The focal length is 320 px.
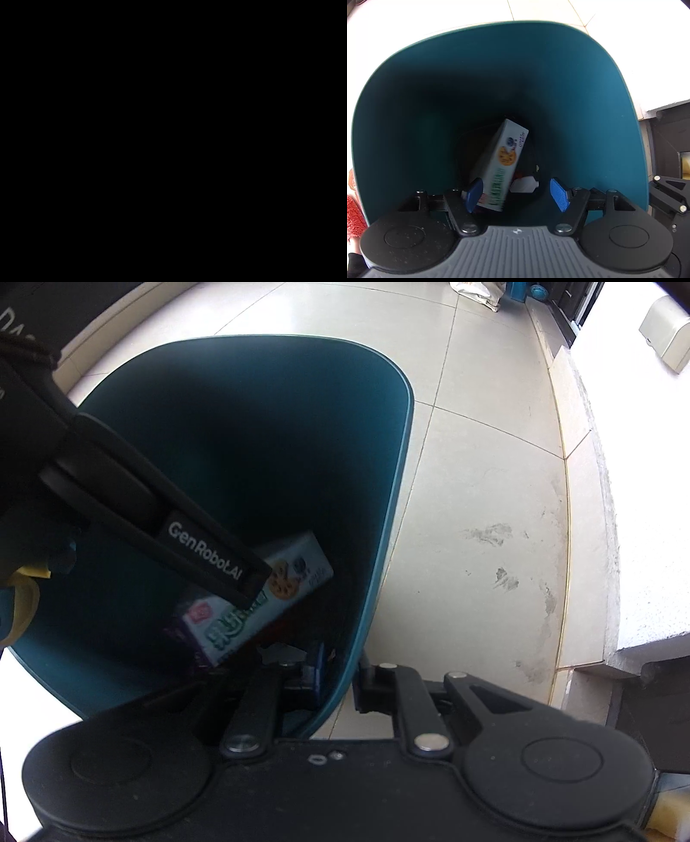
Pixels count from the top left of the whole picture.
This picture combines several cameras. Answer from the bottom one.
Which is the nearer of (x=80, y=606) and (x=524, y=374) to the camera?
(x=80, y=606)

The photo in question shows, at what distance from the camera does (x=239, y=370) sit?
16.4 centimetres

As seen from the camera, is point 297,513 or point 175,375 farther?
point 297,513

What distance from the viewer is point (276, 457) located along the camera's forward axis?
238 mm

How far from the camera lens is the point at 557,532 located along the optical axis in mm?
426

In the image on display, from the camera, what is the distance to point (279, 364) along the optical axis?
15.6cm

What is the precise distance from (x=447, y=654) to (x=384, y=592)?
10.9 centimetres

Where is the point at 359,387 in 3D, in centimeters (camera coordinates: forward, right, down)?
(15.3, 1.2, -9.9)

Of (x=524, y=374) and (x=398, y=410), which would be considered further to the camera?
(x=524, y=374)

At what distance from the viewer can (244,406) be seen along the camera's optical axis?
0.629 feet

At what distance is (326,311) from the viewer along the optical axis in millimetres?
646

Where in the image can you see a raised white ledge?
(646, 540)

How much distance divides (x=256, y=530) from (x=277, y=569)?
0.073 m

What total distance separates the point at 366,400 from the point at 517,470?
1.407ft

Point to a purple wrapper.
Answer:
(189,640)

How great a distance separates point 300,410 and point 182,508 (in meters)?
0.123

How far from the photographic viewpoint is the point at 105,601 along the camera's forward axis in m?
0.186

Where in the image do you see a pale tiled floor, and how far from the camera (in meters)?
(474, 454), 0.470 meters

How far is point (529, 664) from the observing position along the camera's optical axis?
361 millimetres

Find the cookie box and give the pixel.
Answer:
(276, 591)

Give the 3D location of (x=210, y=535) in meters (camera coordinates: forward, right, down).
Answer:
(0.111, -0.046, -0.013)

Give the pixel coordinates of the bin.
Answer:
(400, 423)
